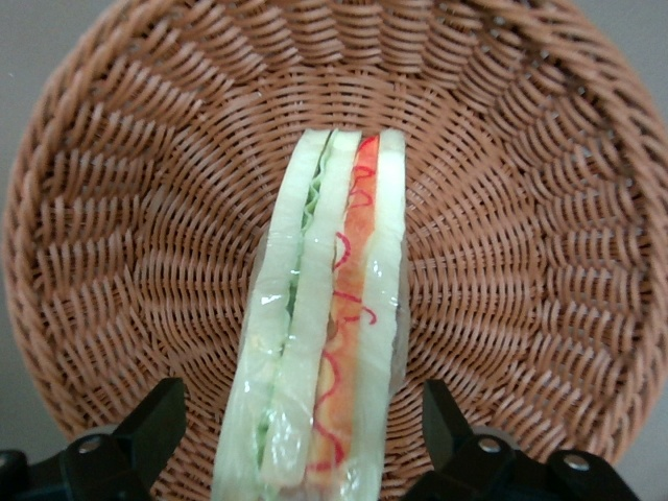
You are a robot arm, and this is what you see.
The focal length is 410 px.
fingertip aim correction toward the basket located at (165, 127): 7cm left / 11cm up
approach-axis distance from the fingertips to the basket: 5cm
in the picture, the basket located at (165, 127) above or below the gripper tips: above
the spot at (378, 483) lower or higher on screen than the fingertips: lower
